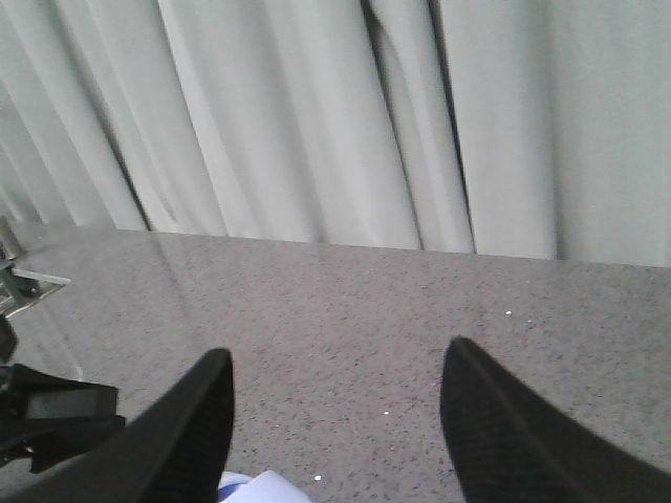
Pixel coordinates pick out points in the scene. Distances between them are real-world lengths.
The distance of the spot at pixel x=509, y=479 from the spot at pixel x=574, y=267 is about 54.3 cm.
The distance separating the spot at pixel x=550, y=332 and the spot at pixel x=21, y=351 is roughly 67.6 cm.
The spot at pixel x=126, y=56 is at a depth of 77.0 cm.
